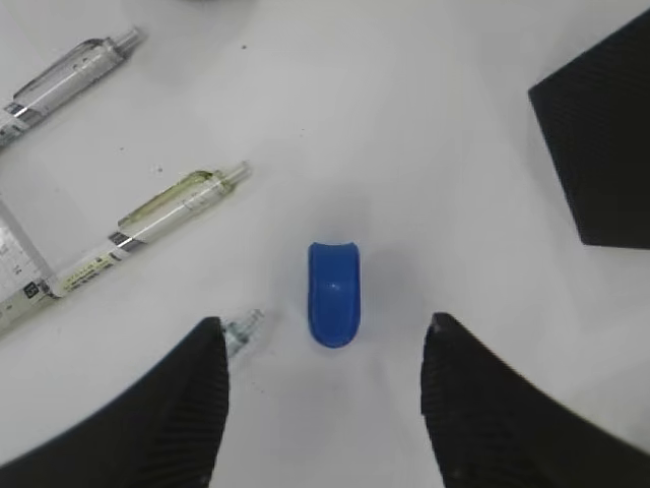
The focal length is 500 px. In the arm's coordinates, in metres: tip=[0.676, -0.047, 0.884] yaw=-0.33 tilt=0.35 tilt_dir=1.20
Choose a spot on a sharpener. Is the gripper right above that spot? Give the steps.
Sharpener: pixel (335, 290)
Spot straight below the gripper: (316, 281)
Gap right in the image ≈ 0.007 m
Gap up in the image ≈ -0.003 m
Image right, in the arm's axes = (cos(yaw), sin(yaw)) = (cos(-0.33), sin(-0.33)) = (0.946, -0.324)
Image up, in the arm's axes = (-sin(yaw), cos(yaw)) = (0.324, 0.946)
Move = gap right × image right + gap up × image up = 0.007 × (0.946, -0.324) + (-0.003) × (0.324, 0.946) = (0.006, -0.005) m
New position = tip + move = (0.676, -0.047) + (0.006, -0.005) = (0.682, -0.052) m
Length of the move = √(0.006² + (-0.005)²) = 0.008 m
Lined up (within 0.02 m)? 0.008 < 0.02, so yes
